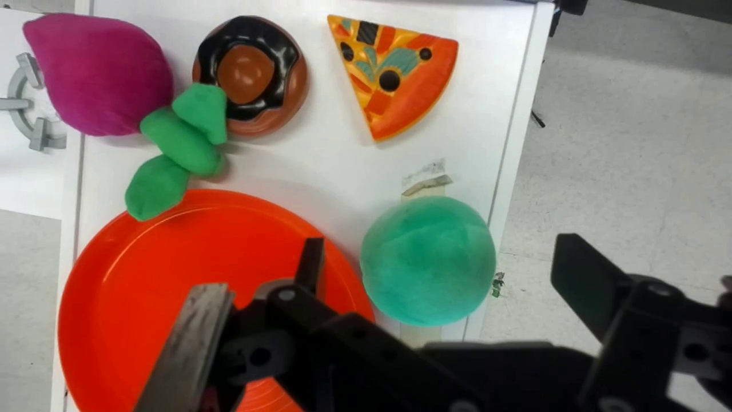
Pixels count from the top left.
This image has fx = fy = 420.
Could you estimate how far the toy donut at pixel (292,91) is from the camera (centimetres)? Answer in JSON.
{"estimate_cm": 21.5}
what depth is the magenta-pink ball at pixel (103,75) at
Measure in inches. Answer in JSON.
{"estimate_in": 7.8}
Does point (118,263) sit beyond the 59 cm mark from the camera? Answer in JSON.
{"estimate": false}
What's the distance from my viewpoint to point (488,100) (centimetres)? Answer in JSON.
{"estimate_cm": 23.0}
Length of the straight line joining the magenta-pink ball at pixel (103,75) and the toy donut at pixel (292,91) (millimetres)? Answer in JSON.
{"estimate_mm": 88}
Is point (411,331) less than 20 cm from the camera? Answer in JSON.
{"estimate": false}
